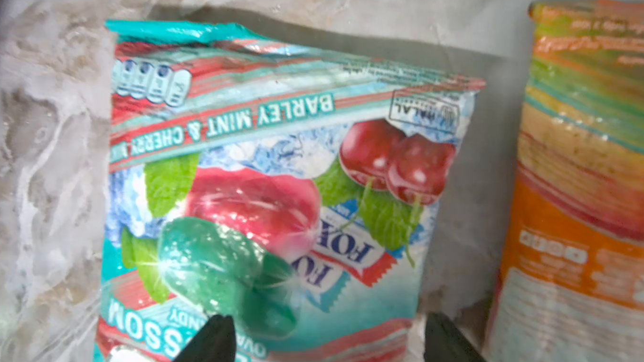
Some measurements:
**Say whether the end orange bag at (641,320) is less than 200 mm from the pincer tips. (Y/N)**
Y

